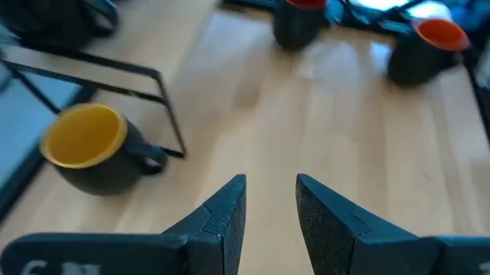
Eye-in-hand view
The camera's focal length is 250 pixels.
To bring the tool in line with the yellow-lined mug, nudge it left.
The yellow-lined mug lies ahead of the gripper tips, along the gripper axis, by 212 millimeters.
